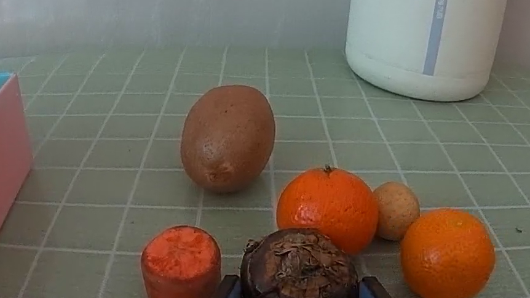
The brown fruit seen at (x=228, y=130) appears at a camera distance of 20.6 cm.
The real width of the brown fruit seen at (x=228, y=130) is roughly 4.4 cm.
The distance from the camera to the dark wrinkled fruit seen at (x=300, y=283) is 12.6 cm.
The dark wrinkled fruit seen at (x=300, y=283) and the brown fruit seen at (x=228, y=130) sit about 10.0 cm from each other.
